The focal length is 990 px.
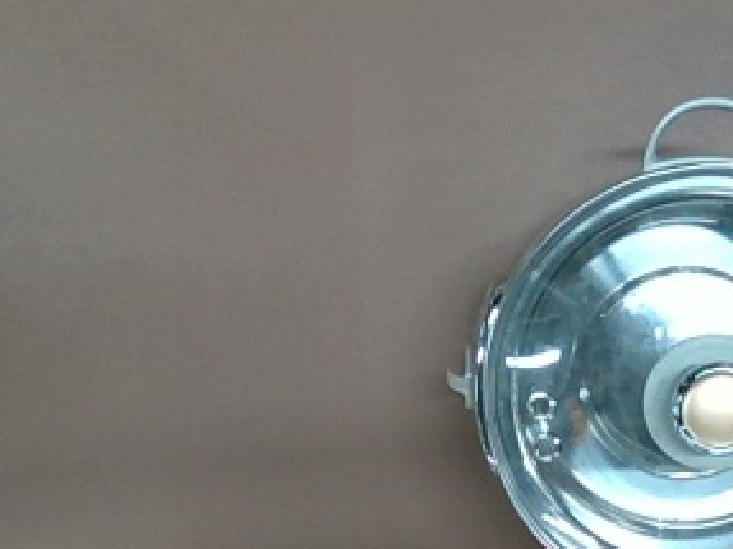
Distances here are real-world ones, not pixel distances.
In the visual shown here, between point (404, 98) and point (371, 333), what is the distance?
153 millimetres

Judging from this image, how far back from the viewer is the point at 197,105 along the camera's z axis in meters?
0.689

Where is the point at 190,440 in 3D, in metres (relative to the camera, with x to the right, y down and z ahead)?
(-0.118, 0.114, 0.695)

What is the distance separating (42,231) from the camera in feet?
2.339

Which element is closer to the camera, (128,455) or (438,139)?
(438,139)

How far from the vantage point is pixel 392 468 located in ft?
2.187

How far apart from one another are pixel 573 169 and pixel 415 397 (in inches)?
7.17

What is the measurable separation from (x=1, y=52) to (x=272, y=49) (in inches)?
7.03

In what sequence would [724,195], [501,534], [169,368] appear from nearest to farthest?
[724,195]
[501,534]
[169,368]

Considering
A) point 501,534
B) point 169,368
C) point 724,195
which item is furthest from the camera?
point 169,368

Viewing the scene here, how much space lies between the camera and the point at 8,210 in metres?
0.717

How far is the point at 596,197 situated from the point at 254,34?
0.867 feet

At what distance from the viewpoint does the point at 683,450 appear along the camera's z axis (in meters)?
0.471

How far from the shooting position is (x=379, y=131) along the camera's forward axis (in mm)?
665

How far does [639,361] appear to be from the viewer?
577 millimetres

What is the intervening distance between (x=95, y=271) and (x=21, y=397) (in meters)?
0.102

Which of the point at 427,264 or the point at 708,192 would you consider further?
the point at 427,264

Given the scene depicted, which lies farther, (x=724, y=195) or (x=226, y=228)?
(x=226, y=228)

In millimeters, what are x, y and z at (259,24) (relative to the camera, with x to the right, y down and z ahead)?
(-65, -158, 680)

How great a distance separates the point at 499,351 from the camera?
577mm

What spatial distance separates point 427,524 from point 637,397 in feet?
0.591

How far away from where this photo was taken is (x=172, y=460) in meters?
0.698

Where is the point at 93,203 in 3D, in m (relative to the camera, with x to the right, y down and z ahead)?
(-0.176, -0.044, 0.705)
